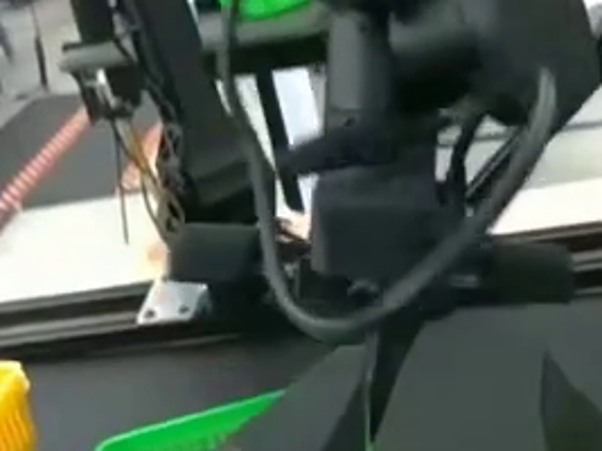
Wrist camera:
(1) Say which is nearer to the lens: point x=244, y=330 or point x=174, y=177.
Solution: point x=174, y=177
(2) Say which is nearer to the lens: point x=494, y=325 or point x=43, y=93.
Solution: point x=494, y=325
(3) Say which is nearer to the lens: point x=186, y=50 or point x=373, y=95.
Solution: point x=373, y=95
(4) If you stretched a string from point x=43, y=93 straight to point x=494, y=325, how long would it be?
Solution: 469.2 cm
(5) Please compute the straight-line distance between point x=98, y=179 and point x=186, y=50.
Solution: 301.3 cm
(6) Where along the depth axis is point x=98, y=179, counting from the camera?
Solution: 343.2 cm
